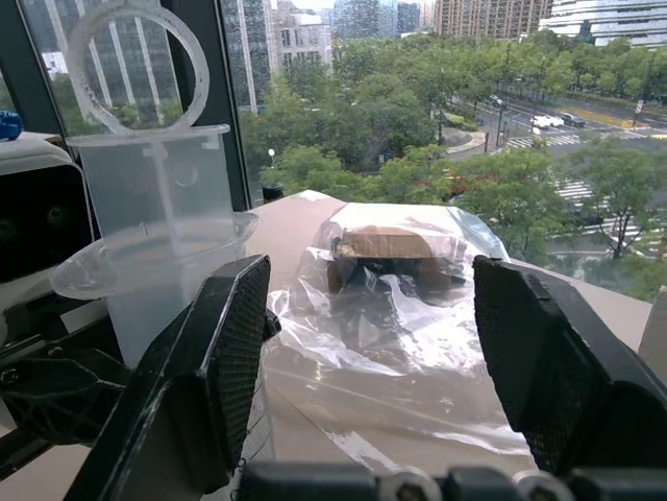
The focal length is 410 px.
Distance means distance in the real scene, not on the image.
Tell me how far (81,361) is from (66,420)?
14 millimetres

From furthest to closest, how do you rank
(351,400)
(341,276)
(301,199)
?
(301,199) > (341,276) > (351,400)

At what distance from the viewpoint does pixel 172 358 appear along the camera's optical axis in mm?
61

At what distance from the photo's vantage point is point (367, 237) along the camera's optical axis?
0.462 meters

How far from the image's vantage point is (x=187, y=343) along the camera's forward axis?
2.49 inches

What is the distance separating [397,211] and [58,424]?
0.454 meters

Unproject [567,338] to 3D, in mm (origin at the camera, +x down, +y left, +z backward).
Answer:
(13, -38, -65)

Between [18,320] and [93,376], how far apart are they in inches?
1.85

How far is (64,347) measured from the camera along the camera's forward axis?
0.125 m

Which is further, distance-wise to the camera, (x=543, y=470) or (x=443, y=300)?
(x=443, y=300)

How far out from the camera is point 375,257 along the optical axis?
0.447 m

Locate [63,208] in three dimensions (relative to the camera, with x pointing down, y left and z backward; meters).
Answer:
(-0.015, 0.084, -0.130)

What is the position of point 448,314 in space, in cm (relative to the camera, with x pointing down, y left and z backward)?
(5.6, -11.2, -38.7)

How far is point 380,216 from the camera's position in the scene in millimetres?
502

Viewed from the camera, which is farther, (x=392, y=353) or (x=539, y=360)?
(x=392, y=353)

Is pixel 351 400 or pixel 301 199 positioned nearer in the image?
pixel 351 400

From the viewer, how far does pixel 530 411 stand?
7.2 centimetres

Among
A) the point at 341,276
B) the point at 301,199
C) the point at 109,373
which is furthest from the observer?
the point at 301,199

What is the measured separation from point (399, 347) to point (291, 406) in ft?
0.350

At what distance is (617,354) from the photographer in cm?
6.2

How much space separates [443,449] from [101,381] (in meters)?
0.274

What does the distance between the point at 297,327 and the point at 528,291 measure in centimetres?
34.4

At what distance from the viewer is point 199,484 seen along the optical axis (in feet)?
0.209
